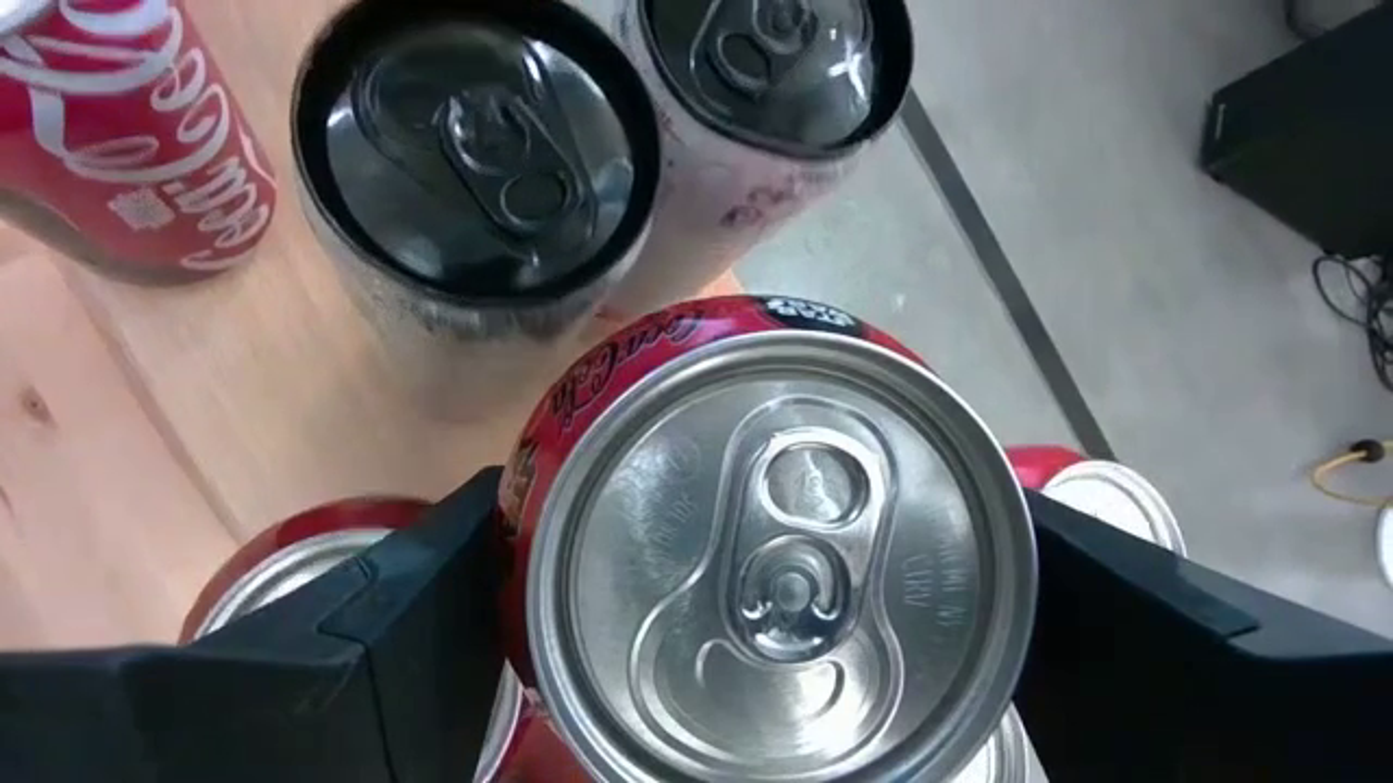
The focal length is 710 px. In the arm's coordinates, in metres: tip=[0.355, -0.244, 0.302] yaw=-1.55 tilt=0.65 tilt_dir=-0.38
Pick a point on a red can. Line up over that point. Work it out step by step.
Red can: at (778, 542)
Spot straight below the gripper: (759, 506)
Offset right in the picture: about -0.011 m (as if seen from straight overhead; perspective puts the point's pixel right of the landing spot)
Offset up in the picture: about -0.007 m
Picture right, in the arm's axes = (cos(yaw), sin(yaw)) = (cos(-1.55), sin(-1.55)) = (0.021, -1.000)
Picture up, in the arm's axes = (-sin(yaw), cos(yaw)) = (1.000, 0.021)
Move = offset right * picture right + offset up * picture up = -0.011 * (0.021, -1.000) + (-0.007) * (1.000, 0.021) = (-0.007, 0.011) m
New position = tip + move = (0.355, -0.244) + (-0.007, 0.011) = (0.348, -0.233) m
Length of the move = sqrt((-0.007)^2 + 0.011^2) = 0.013 m
Lined up before the move (within 0.02 m)? 0.013 < 0.02, so yes
